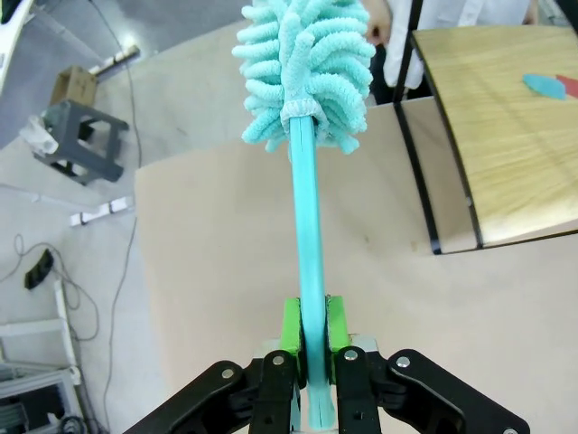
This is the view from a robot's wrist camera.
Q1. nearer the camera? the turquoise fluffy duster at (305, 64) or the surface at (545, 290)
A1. The turquoise fluffy duster at (305, 64)

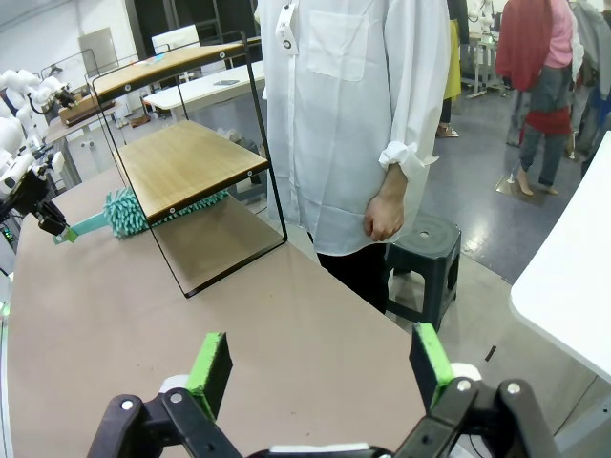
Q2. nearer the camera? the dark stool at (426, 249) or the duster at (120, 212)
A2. The duster

